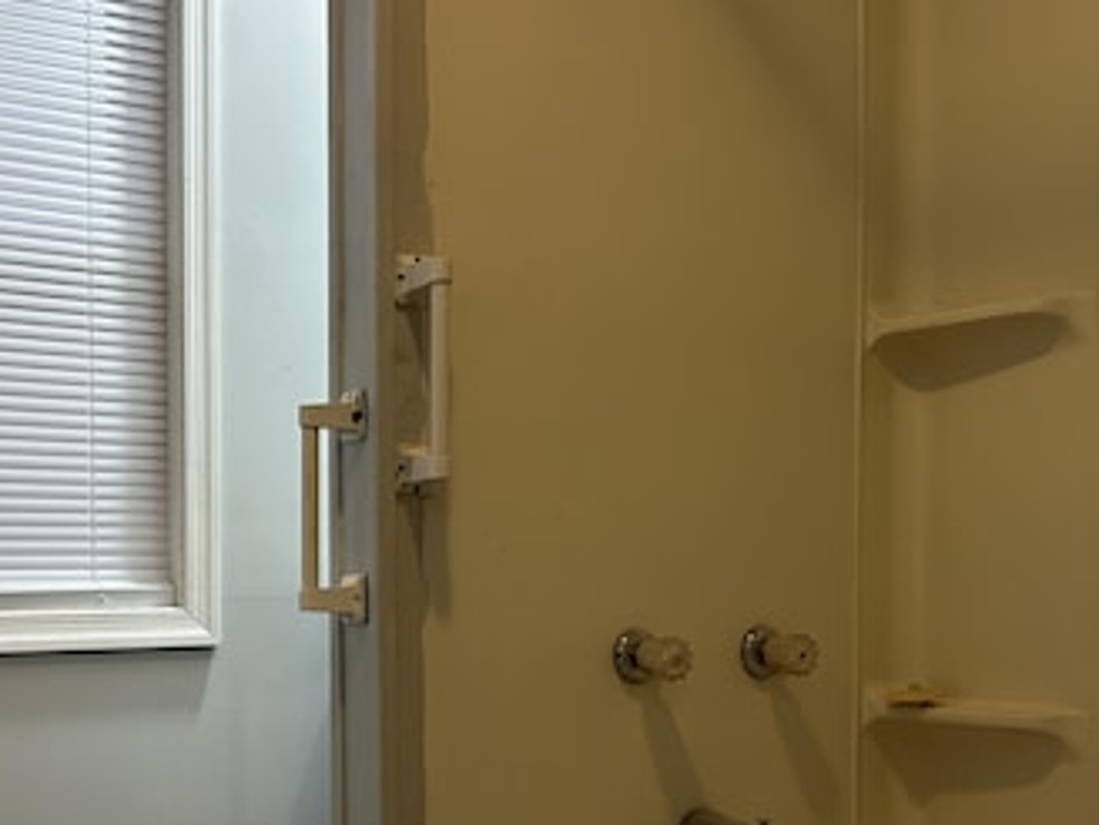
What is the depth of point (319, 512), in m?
2.004
